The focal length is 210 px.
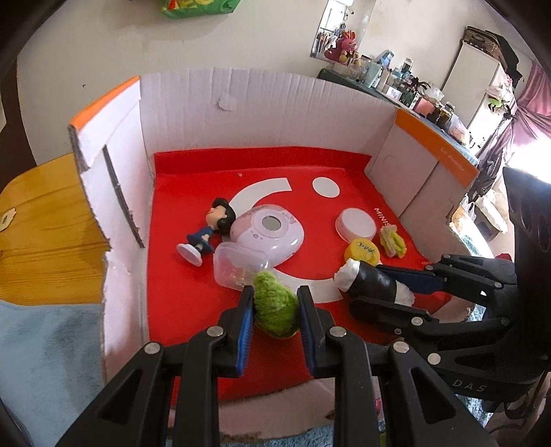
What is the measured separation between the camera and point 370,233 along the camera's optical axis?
0.18 m

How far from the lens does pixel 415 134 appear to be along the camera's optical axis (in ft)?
0.58

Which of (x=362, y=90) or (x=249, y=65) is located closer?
(x=362, y=90)

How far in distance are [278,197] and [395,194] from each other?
14.8 cm

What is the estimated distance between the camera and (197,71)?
122mm

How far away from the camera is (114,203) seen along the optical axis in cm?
9.7

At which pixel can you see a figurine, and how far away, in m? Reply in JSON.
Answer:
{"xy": [207, 234], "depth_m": 0.141}

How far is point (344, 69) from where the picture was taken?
84.6 centimetres

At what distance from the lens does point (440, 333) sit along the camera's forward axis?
0.07m

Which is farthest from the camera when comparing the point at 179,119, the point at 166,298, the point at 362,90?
the point at 362,90

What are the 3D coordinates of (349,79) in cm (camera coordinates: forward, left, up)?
(81.0, -37.7, 81.4)

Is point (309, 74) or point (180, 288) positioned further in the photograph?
point (309, 74)

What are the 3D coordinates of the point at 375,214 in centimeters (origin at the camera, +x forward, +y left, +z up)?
(21.5, -11.0, 2.6)

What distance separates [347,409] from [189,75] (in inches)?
8.50

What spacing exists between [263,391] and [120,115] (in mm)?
182

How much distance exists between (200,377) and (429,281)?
15.4 centimetres

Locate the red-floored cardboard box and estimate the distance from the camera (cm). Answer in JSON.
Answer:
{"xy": [193, 309], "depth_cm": 12.2}

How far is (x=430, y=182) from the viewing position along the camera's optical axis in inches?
6.96

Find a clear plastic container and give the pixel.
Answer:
(238, 268)

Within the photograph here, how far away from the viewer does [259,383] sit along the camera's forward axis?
10.0cm

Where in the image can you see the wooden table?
(45,241)
